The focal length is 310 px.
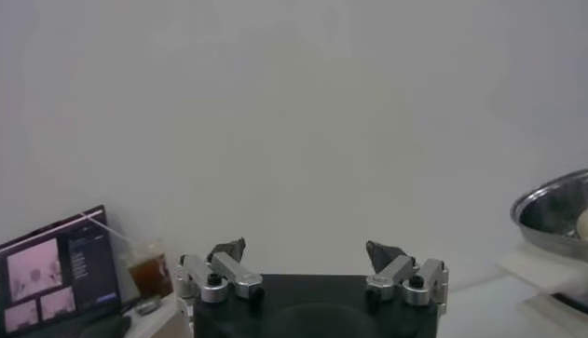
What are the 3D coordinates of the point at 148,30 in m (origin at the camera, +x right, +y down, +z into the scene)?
(-0.348, -0.332, 0.736)

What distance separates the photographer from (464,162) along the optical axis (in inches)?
24.86

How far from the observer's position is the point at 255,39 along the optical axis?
0.693 meters

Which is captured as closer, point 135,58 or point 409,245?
point 409,245

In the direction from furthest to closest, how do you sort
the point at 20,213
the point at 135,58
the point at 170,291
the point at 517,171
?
the point at 20,213 > the point at 135,58 > the point at 170,291 > the point at 517,171

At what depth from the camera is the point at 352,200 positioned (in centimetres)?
67.3

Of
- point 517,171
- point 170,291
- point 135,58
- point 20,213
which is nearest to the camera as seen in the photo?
point 517,171

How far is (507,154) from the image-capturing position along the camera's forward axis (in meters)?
0.617

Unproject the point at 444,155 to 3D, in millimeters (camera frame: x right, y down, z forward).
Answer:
(313, -29, 637)

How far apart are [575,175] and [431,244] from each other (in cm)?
29.4

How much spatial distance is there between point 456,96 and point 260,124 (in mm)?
417

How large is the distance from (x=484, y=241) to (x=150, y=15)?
2.972ft

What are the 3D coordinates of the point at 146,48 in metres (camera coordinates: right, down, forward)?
(-0.354, -0.288, 0.739)

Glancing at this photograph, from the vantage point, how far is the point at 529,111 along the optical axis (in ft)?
1.995

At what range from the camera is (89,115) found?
2.541 ft

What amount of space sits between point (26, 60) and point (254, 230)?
742 mm

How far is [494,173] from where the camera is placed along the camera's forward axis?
24.54 inches

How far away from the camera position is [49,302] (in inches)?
29.74

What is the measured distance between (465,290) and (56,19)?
3.789 feet

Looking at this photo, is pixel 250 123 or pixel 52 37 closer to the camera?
pixel 250 123

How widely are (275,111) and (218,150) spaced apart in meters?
0.162

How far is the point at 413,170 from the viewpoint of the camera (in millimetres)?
649

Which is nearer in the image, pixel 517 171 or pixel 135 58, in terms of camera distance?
pixel 517 171
